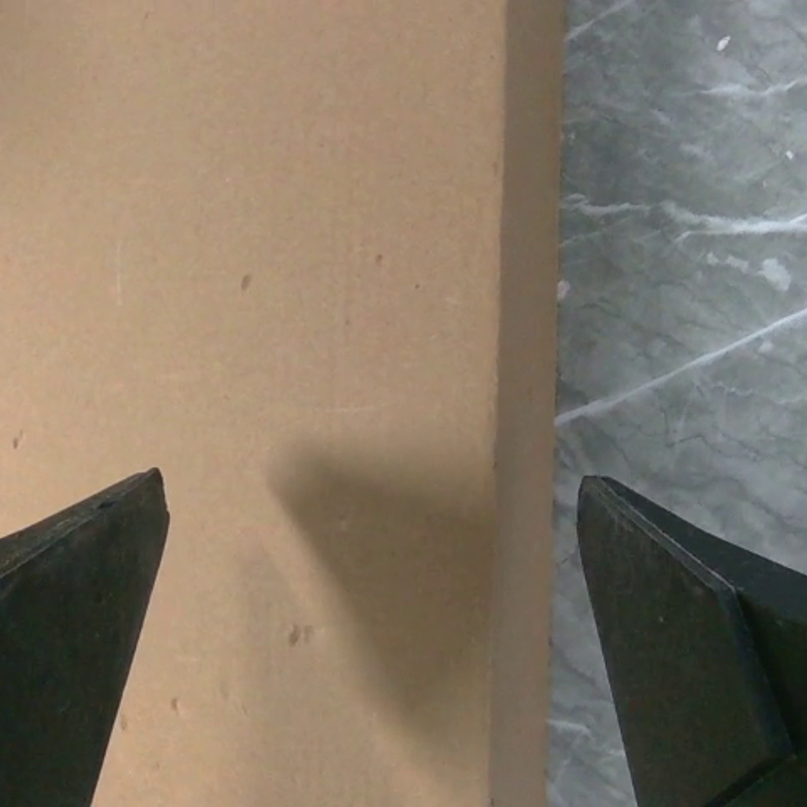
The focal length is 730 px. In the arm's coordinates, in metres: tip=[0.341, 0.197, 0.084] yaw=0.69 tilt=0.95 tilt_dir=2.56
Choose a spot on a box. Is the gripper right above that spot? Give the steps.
Box: at (226, 189)
Spot straight below the gripper: (393, 486)
Error right in the picture ≈ -0.042 m
Error up in the picture ≈ 0.070 m
Picture right, in the arm's axes = (cos(yaw), sin(yaw)) = (cos(0.69), sin(0.69)) = (0.771, 0.637)
Picture up, in the arm's axes = (-sin(yaw), cos(yaw)) = (-0.637, 0.771)
Move = error right · picture right + error up · picture up = -0.042 · (0.771, 0.637) + 0.070 · (-0.637, 0.771) = (-0.077, 0.027) m
Goal = tip + move = (0.341, 0.197) + (-0.077, 0.027) = (0.264, 0.224) m
Distance to move = √((-0.077)² + 0.027²) = 0.082 m
Lined up (within 0.02 m)? 0.082 ≥ 0.02, so no
